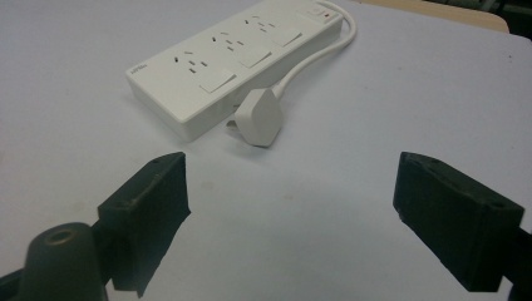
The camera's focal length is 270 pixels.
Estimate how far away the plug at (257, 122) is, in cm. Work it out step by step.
Actual size ≈ 4.0 cm
Opposite edges: (245, 139), (275, 97)
Size in the image = √((275 − 245)² + (139 − 97)²) = 52 px
Depth = focal length × actual size ÷ size in the image = 270 × 4.0 ÷ 52 = 20.8 cm
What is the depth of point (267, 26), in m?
0.274
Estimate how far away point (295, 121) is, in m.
0.233
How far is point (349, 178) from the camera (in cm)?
20.1
